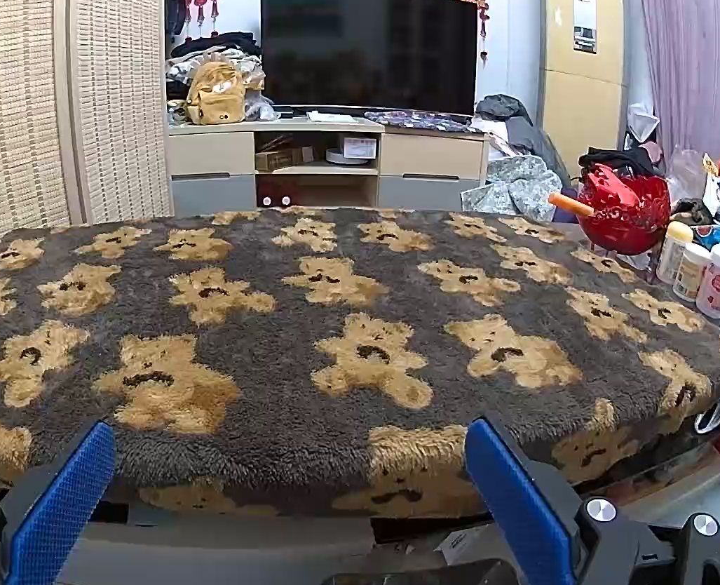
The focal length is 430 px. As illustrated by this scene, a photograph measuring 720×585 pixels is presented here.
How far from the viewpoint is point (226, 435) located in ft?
0.900

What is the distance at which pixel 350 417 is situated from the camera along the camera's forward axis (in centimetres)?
30.4

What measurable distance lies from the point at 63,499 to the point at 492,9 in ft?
8.587

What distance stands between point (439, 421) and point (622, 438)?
20.8 centimetres

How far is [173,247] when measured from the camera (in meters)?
0.566

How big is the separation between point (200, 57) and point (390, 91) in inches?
35.40

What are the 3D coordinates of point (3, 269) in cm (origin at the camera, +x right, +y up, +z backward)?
(-51.9, 3.8, -47.4)

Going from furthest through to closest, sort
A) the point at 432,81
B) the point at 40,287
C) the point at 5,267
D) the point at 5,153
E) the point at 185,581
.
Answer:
the point at 432,81, the point at 5,153, the point at 5,267, the point at 40,287, the point at 185,581

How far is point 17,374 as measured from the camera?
0.946ft

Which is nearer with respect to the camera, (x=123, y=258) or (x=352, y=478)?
(x=352, y=478)

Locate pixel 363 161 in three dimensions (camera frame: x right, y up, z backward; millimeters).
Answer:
(24, 550, -1769)

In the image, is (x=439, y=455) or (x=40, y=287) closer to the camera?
(x=439, y=455)

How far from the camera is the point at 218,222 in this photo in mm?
671

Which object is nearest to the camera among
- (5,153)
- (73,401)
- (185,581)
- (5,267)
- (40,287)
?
(73,401)

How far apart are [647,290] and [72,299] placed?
0.784 meters

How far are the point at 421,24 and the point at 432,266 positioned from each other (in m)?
1.797

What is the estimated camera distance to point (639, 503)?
58.8cm

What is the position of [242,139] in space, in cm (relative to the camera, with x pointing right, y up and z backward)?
(-44.6, 60.4, -158.0)

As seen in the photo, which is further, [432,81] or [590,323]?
[432,81]

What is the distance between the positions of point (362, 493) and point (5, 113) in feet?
2.742

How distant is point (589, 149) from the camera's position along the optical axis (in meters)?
1.748

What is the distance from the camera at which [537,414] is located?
12.48 inches

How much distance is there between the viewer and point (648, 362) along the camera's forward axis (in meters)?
0.387
